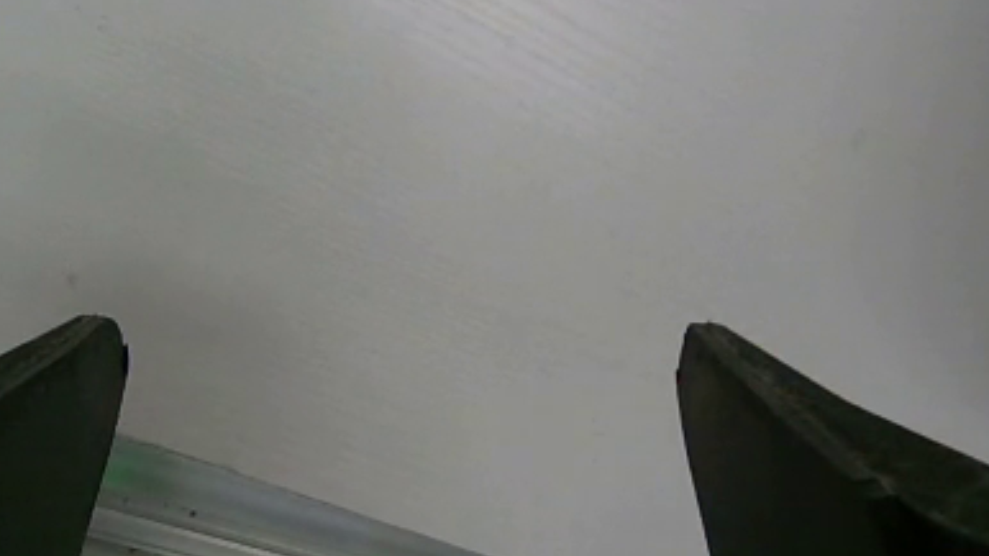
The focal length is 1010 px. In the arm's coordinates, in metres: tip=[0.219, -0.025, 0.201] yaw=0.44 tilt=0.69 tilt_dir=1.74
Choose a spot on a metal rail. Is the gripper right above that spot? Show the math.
Metal rail: pixel (190, 539)
Where the gripper would land: (297, 153)
Gap right in the image ≈ -0.043 m
Gap up in the image ≈ -0.142 m
Image right, in the arm's axes = (cos(yaw), sin(yaw)) = (cos(0.44), sin(0.44)) = (0.905, 0.426)
Image up, in the arm's axes = (-sin(yaw), cos(yaw)) = (-0.426, 0.905)
Move = gap right * image right + gap up * image up = -0.043 * (0.905, 0.426) + (-0.142) * (-0.426, 0.905) = (0.022, -0.147) m
New position = tip + move = (0.219, -0.025) + (0.022, -0.147) = (0.241, -0.172) m
Distance to move = sqrt(0.022^2 + (-0.147)^2) = 0.149 m
Lined up (within 0.02 m)? 0.149 >= 0.02, so no
